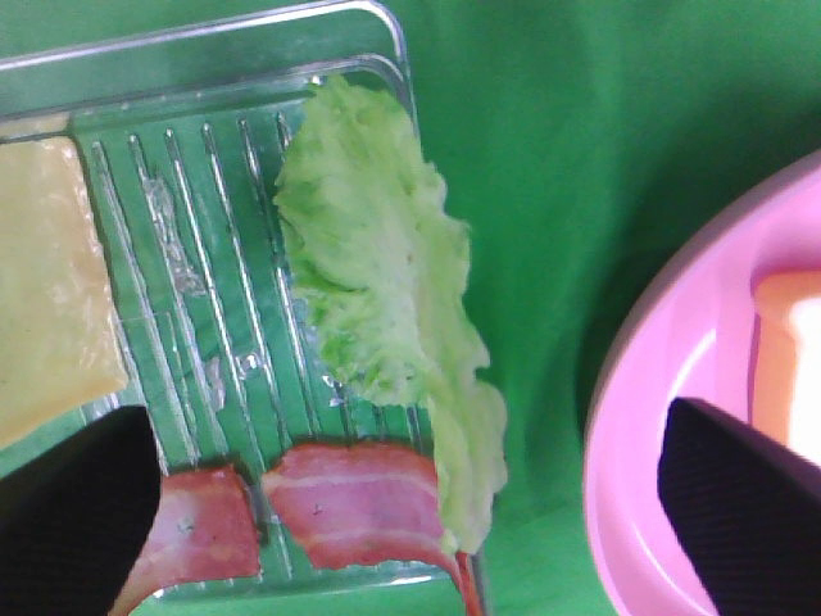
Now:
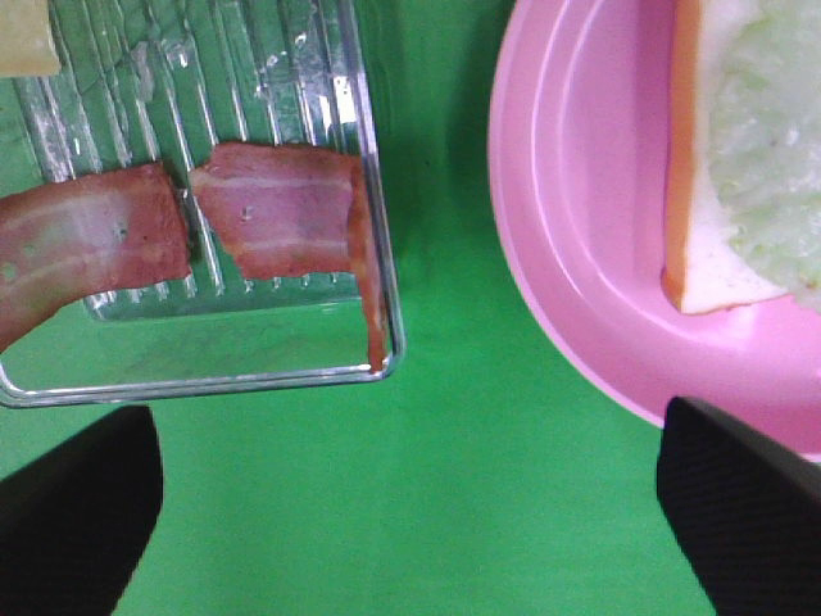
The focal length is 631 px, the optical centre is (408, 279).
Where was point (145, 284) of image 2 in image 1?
[213, 579]
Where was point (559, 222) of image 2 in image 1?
[646, 518]
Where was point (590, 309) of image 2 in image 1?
[678, 596]
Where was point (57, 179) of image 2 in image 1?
hidden
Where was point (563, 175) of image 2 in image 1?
[648, 473]
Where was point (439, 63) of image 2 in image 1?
[516, 367]
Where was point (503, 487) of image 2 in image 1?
out of view
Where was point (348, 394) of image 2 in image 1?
out of view
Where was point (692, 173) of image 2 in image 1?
hidden
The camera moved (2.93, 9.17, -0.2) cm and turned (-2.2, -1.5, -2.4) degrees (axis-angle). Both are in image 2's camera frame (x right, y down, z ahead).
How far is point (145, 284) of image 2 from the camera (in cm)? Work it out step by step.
Match in image 1: (213, 579)
Lens distortion: small
With the camera's turn undone = (213, 579) rotated by (2.2, 1.5, 2.4) degrees = (223, 540)
Disparity in y = 540 - 284 = 256 px
Pixels from centre = 540 - 279 = 261 px
Depth = (focal length * move down - pixels from centre * move ahead) / disparity = (631 * 9.17 - 261 * (-0.2)) / 256 = (5786.27 - (-52.2)) / 256 = 5838.47 / 256 = 22.8 cm
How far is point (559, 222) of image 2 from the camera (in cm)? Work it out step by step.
Match in image 1: (646, 518)
Lens distortion: small
With the camera's turn undone = (646, 518) rotated by (2.2, 1.5, 2.4) degrees = (652, 503)
Disparity in y = 503 - 222 = 281 px
Pixels from centre = 503 - 279 = 224 px
Depth = (focal length * move down - pixels from centre * move ahead) / disparity = (631 * 9.17 - 224 * (-0.2)) / 281 = (5786.27 - (-44.8)) / 281 = 5831.07 / 281 = 20.8 cm
